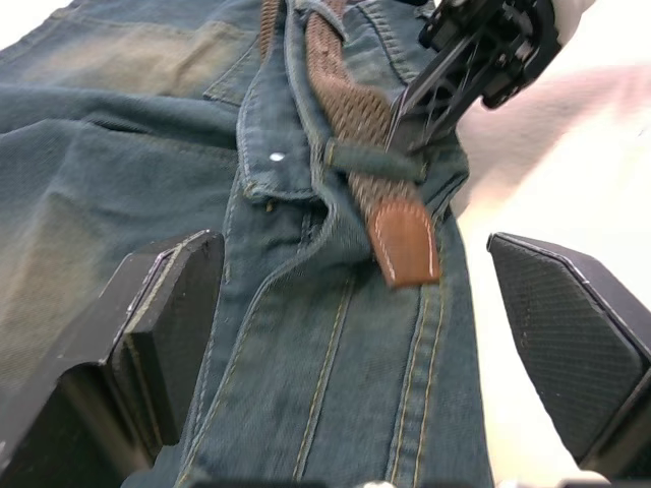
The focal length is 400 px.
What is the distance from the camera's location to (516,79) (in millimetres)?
198

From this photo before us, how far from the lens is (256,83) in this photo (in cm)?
24.0

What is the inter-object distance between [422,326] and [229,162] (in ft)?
0.47

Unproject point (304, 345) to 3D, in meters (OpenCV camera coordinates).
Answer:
(-0.010, 0.046, 0.183)

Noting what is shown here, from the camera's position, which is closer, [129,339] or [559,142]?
[129,339]

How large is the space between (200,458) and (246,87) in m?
0.22

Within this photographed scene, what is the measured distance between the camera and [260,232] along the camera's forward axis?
0.685ft

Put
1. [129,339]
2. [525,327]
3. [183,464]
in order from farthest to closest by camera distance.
[183,464], [525,327], [129,339]

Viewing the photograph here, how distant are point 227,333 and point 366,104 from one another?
0.14 m

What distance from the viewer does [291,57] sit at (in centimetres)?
23.5

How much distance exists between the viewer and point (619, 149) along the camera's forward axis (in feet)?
0.89

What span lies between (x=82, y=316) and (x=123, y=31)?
1.117 feet

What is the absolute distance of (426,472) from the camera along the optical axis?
0.509ft

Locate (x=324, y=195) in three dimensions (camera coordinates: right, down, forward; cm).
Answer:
(0.0, -2.2, 19.0)

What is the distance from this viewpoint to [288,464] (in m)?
0.16

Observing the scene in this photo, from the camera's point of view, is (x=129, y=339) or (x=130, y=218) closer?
(x=129, y=339)

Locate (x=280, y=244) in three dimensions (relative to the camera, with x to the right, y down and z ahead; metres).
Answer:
(-0.023, 0.001, 0.205)

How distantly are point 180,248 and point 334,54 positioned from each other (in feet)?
0.69

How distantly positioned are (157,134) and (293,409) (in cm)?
17.7

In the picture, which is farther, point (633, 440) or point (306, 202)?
point (306, 202)

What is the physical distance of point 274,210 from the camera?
206 mm

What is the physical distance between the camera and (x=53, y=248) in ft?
0.66

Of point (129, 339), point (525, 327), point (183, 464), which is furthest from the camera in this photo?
point (183, 464)
